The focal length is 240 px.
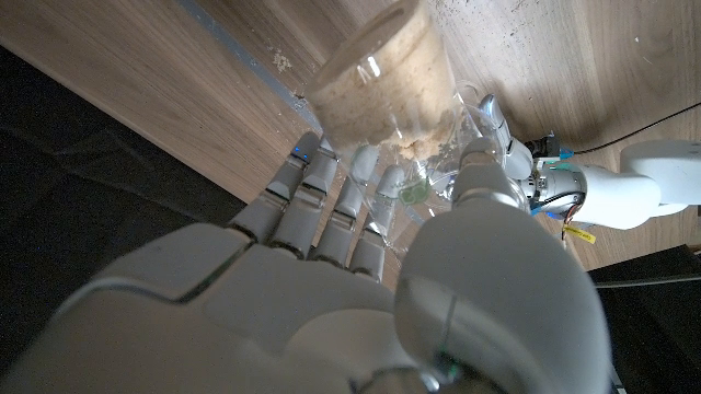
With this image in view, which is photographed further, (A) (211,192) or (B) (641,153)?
(A) (211,192)

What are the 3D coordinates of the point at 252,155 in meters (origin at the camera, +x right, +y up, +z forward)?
(-0.198, 0.089, 0.470)

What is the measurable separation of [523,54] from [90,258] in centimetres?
65.9

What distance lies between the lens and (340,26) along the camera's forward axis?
323 mm

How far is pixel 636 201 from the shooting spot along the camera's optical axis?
305 mm

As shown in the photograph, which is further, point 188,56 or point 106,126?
point 106,126

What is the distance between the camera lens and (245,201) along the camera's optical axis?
0.556 meters

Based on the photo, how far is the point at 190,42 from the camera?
13.46 inches

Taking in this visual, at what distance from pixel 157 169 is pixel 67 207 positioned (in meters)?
0.135

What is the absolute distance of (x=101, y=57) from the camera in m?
0.361

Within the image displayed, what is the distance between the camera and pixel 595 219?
0.320 metres

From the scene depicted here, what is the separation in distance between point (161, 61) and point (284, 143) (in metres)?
0.202

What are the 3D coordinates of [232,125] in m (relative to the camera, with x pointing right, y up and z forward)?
(-0.215, 0.131, 0.428)

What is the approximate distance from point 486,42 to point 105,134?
2.061ft

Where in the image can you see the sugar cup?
[378, 81]

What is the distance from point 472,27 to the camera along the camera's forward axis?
315mm

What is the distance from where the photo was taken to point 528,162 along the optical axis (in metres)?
0.265
